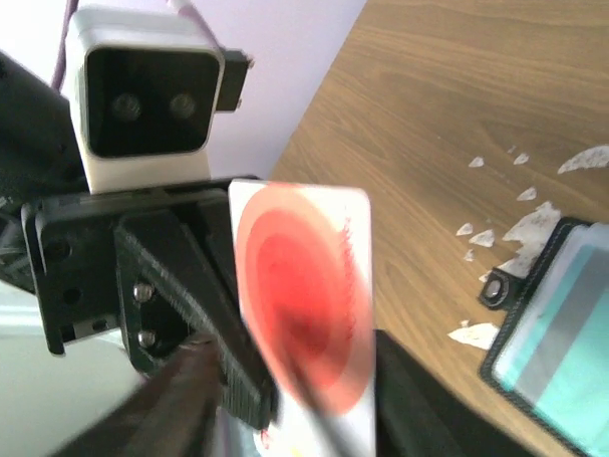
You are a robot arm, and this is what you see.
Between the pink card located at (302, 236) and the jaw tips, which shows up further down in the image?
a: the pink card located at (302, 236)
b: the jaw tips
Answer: b
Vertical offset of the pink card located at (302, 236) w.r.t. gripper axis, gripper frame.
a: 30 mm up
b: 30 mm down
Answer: a
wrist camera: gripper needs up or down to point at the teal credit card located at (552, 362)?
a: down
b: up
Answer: a
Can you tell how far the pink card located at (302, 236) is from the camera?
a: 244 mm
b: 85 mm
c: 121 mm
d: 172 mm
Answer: b
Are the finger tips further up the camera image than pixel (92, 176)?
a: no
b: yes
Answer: a
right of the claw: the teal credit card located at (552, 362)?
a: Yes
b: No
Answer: a
